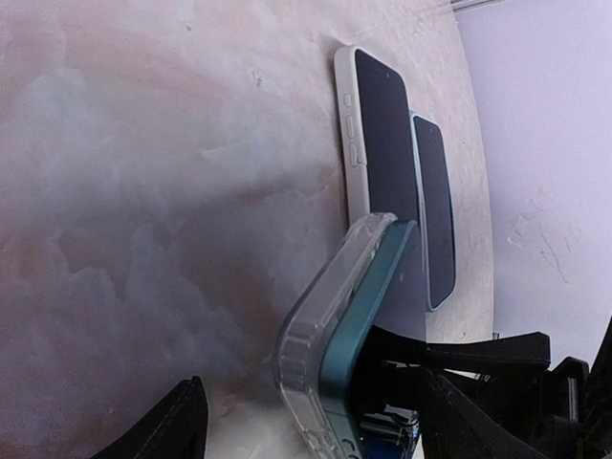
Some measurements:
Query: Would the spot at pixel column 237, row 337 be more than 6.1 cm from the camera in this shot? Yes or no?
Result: Yes.
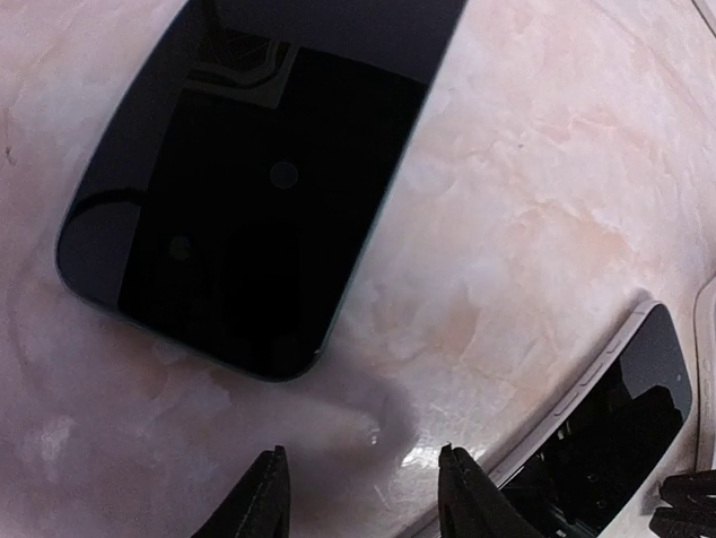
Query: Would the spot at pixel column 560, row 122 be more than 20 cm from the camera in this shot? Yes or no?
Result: No.
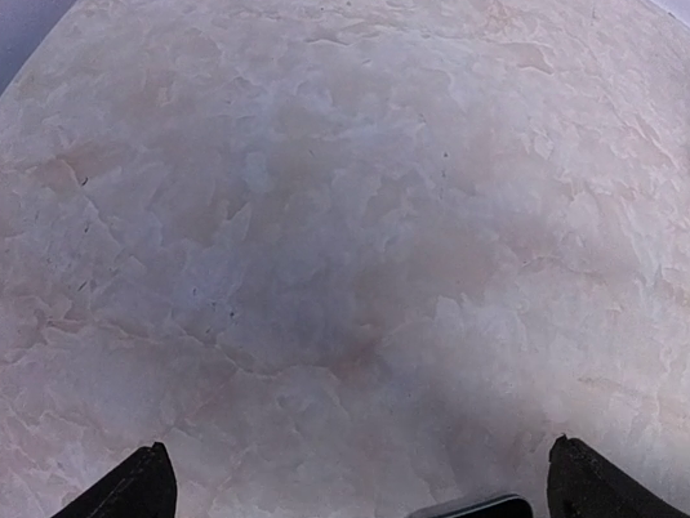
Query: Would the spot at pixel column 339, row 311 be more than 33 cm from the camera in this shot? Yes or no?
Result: No.
